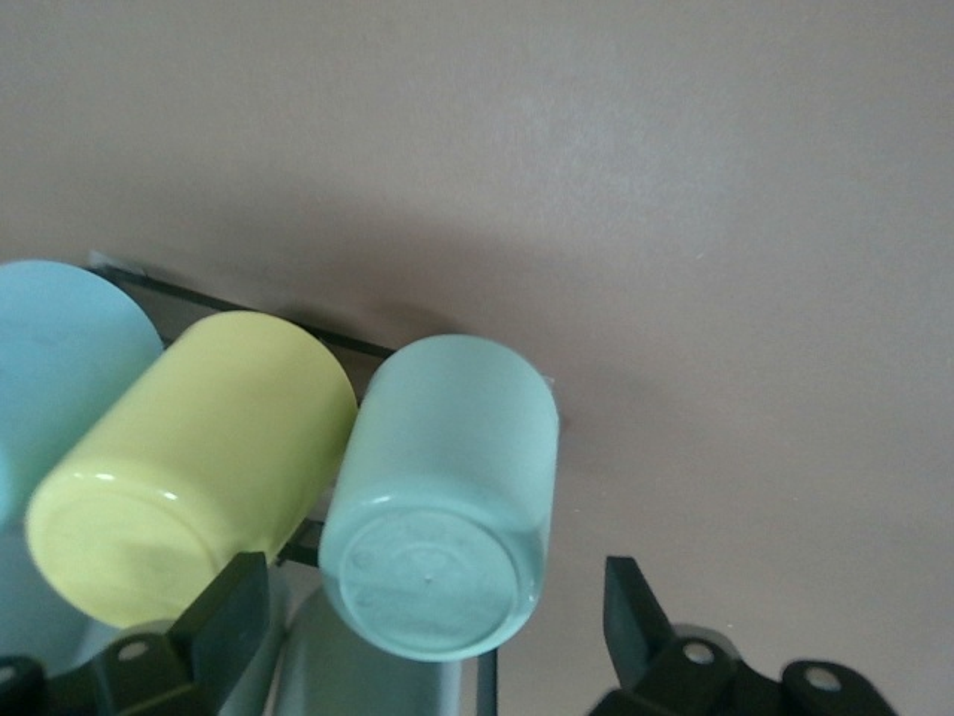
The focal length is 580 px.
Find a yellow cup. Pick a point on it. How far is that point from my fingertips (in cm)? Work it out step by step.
Where the fingertips would meet: pixel (442, 570), depth ≈ 16.4 cm
Yellow cup: pixel (196, 478), depth ≈ 13.8 cm
Ahead = object depth − fingertip depth = 13.8 − 16.4 = -2.6 cm
Right of the fingertips ≈ -5.8 cm
Down from the fingertips ≈ -3.1 cm
Distance = √(ahead² + right² + down²) = √((-2.6)² + (-5.8)² + (-3.1)²) = 7.1 cm
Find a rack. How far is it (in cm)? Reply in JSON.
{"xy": [355, 346], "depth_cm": 29.2}
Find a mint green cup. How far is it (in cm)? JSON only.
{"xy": [449, 494], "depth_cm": 14.2}
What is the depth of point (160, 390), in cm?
15.6
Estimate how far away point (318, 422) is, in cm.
17.4
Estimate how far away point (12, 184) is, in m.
0.274
